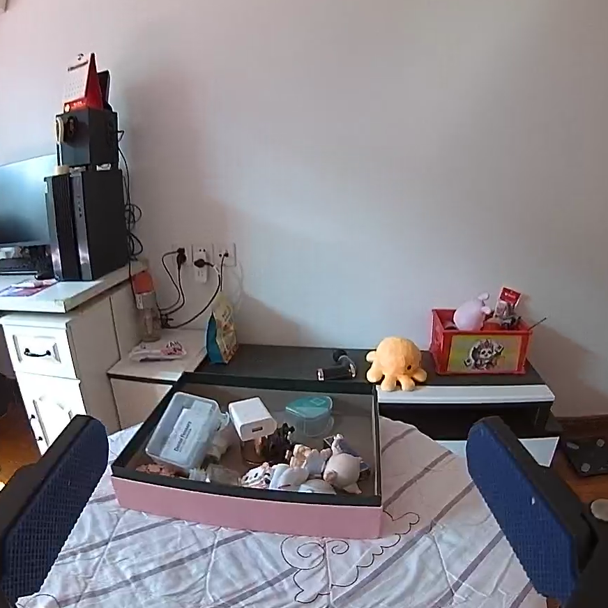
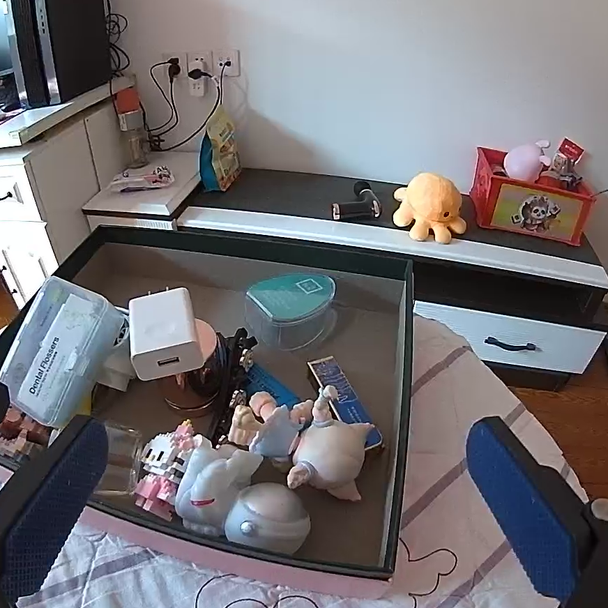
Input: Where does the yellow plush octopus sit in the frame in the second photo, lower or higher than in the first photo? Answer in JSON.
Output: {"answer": "higher"}
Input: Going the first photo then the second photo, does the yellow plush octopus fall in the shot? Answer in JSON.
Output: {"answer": "no"}
